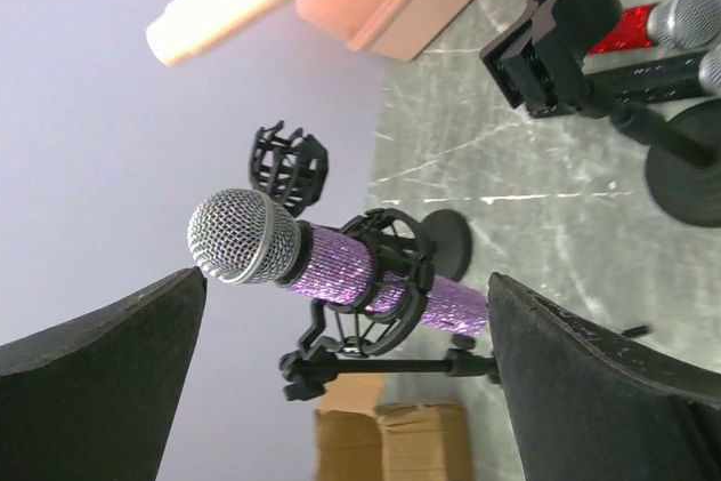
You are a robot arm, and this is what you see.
Q1. My fingers vs the cardboard box at column 395, row 446: how far apart, left to right?
A) left: 3.7 cm
B) right: 3.7 cm
A1. B

Q2. My fingers vs the purple mic at column 253, row 246: how far apart, left to right?
A) right: 4.9 cm
B) left: 4.9 cm
A2. B

Q3. My fingers vs the red microphone at column 677, row 23: how far apart, left to right?
A) right: 27.4 cm
B) left: 27.4 cm
A3. A

Q4. Tool tip moves 4 cm along its heading. Still short of the cardboard box at column 395, row 446 afterwards?
A) No
B) Yes
A4. B

Q5. how far till the fingertips are even with the red microphone at column 677, row 23
A) 47.2 cm
B) 68.4 cm
C) 32.5 cm
D) 22.4 cm
A5. C

